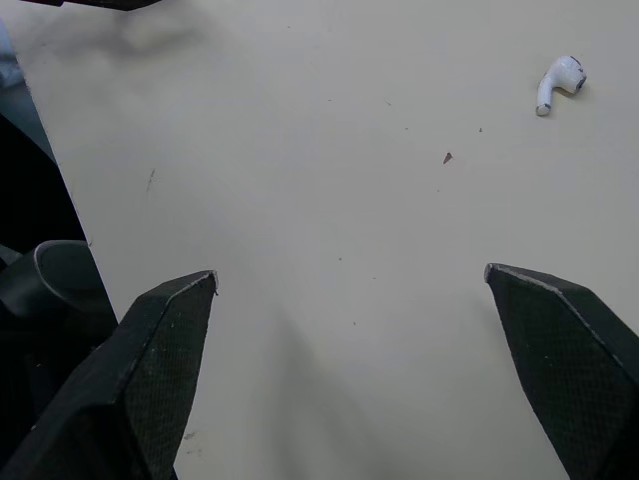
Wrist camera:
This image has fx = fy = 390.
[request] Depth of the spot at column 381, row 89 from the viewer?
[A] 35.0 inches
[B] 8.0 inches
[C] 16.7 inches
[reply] B
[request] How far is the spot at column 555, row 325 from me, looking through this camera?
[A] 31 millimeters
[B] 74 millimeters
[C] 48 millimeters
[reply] B
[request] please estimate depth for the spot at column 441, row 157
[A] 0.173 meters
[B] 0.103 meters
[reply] A
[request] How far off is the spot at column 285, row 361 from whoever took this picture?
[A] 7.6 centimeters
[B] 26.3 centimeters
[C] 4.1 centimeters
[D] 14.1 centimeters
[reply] D
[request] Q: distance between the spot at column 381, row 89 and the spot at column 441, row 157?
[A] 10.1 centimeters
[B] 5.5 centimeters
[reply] B
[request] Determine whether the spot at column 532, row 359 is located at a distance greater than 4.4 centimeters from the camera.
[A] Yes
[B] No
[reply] A
